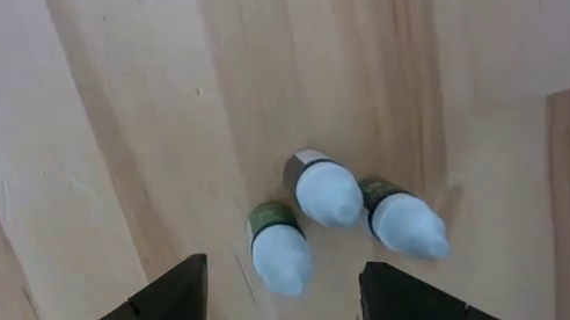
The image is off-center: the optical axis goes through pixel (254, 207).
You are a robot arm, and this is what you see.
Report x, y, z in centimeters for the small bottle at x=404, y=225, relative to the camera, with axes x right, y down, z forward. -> [4.3, 0.5, 10.7]
